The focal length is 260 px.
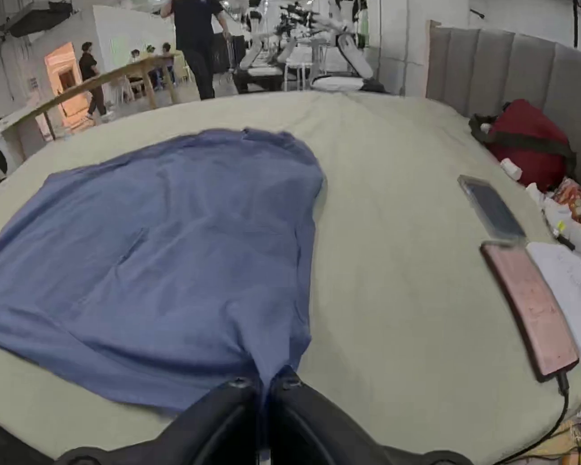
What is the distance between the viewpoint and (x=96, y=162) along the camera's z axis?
1.646 feet

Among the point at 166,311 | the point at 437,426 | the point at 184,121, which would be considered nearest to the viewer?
the point at 437,426

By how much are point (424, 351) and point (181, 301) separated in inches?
7.64

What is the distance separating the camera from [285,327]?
0.17m

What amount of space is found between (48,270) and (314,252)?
324 mm

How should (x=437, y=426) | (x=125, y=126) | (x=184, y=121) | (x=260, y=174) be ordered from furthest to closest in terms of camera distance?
1. (x=125, y=126)
2. (x=184, y=121)
3. (x=260, y=174)
4. (x=437, y=426)

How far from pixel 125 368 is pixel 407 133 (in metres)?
0.63

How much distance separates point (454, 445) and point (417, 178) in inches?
13.67

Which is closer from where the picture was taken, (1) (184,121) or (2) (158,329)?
(2) (158,329)

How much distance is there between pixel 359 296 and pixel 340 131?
0.41 meters

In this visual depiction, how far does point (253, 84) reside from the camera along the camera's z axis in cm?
326.9

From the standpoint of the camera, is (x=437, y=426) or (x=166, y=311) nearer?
(x=437, y=426)

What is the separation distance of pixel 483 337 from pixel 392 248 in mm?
125

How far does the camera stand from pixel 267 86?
3.32m

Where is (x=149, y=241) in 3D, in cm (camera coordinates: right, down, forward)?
(-15.4, 0.7, 25.2)

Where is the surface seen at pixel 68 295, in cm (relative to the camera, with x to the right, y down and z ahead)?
(-23.5, 6.1, 19.5)

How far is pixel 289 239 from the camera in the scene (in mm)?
250

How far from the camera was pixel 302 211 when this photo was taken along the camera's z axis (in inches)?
11.10

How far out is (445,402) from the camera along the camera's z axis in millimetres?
134

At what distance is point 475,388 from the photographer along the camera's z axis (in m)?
0.14

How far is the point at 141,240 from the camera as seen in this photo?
25.4 cm

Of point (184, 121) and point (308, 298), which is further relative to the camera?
point (184, 121)

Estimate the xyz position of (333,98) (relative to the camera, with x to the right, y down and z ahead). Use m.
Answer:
(0.153, -0.466, 0.812)
